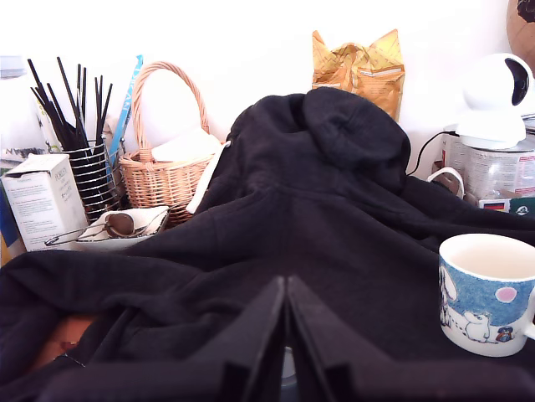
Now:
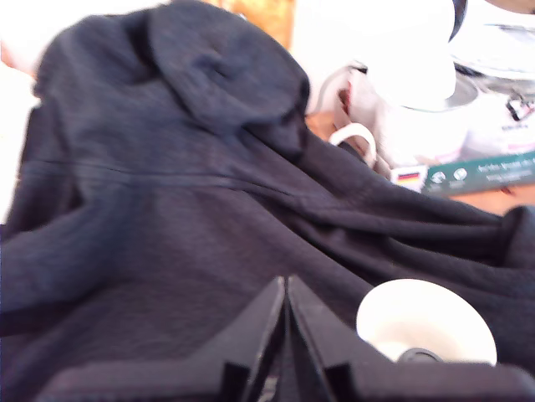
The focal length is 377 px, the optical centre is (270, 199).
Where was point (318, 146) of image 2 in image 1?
[415, 183]
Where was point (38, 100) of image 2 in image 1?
[229, 142]
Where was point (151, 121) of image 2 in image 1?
[297, 153]
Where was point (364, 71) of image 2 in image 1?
[454, 134]
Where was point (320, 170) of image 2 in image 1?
[417, 201]
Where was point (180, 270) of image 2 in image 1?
[304, 252]
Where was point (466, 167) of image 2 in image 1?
out of view
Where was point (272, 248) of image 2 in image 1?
[375, 242]
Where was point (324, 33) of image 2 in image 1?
[423, 114]
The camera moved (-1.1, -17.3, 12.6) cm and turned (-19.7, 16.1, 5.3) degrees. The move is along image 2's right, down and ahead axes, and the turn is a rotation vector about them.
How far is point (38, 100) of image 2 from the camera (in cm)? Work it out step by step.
Match in image 1: (229, 142)
Lens distortion: small
Corrected for the turn = (229, 142) rotated by (19.7, -16.1, -5.3) degrees = (88, -5)
Shift in y = -5 - 100 = -105 px
Pixels from centre = -5 - 199 = -204 px
Depth = (focal length * move down - pixels from centre * move ahead) / shift = (377 * (-17.3) - (-204) * 12.6) / (-105) = (-6522.1 - (-2570.4)) / (-105) = -3951.7 / (-105) = 37.6 cm
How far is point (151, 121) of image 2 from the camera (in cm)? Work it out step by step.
Match in image 1: (297, 153)
Lens distortion: small
Corrected for the turn = (297, 153) rotated by (19.7, -16.1, -5.3) degrees = (174, 9)
Shift in y = 9 - 121 = -112 px
Pixels from centre = 9 - 199 = -190 px
Depth = (focal length * move down - pixels from centre * move ahead) / shift = (377 * (-17.3) - (-190) * 12.6) / (-112) = (-6522.1 - (-2394)) / (-112) = -4128.1 / (-112) = 36.9 cm
